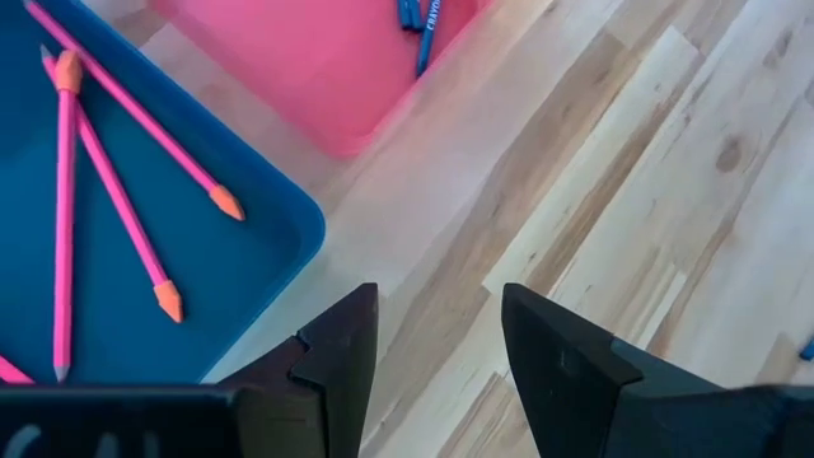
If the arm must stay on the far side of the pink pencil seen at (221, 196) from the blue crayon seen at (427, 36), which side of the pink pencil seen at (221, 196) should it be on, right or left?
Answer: left
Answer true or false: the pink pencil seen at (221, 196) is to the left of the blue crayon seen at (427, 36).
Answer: true
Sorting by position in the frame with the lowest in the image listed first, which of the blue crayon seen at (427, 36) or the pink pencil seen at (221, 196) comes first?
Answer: the pink pencil
